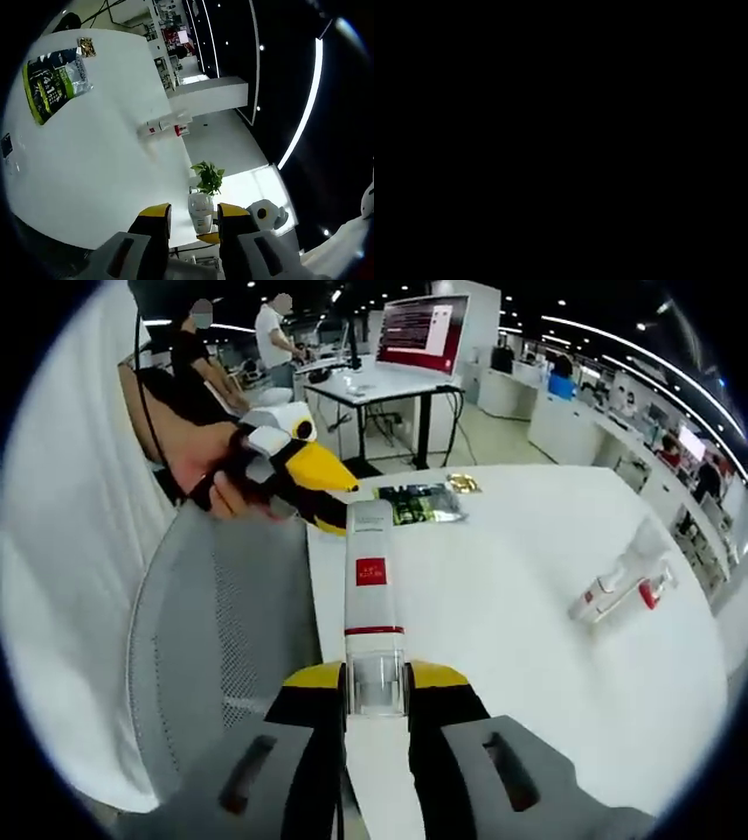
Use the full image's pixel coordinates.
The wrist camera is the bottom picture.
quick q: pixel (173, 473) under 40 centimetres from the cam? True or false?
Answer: true
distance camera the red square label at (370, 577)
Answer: 12.1 centimetres
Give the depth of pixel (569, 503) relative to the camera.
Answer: 45.3 centimetres
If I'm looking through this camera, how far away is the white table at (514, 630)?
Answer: 27.6 centimetres
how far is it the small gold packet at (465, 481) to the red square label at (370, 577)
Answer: 44.9 centimetres
